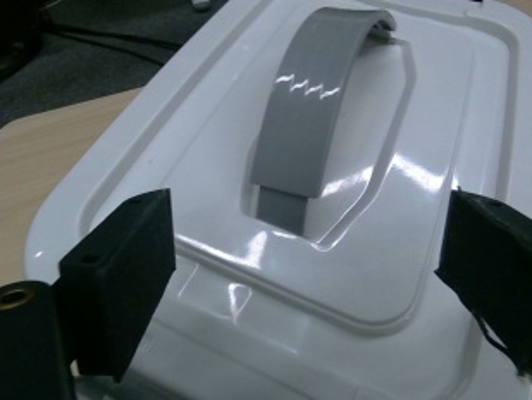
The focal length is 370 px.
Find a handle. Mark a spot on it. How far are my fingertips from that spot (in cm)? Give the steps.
Where the fingertips would meet: at (309, 214), depth ≈ 11.2 cm
Handle: at (321, 99), depth ≈ 12.3 cm
Forward = object depth − fingertip depth = 12.3 − 11.2 = 1.1 cm
Right of the fingertips ≈ 0.5 cm
Down from the fingertips ≈ -3.7 cm
Straight-line distance = √(forward² + right² + down²) = √(1.1² + 0.5² + (-3.7)²) = 3.9 cm
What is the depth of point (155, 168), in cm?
14.9
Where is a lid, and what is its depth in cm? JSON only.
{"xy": [463, 150], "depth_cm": 15.4}
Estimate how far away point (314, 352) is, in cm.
11.4
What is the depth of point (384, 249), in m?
0.130
